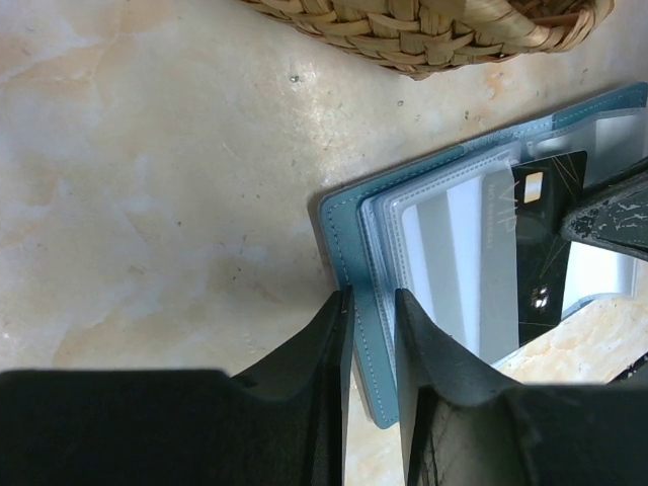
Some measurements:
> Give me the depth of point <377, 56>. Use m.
About 0.108m
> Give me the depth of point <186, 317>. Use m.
About 0.135m
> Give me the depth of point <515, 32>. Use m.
About 0.077m
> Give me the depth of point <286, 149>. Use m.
About 0.130m
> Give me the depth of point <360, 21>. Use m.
About 0.092m
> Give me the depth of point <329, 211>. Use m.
About 0.139m
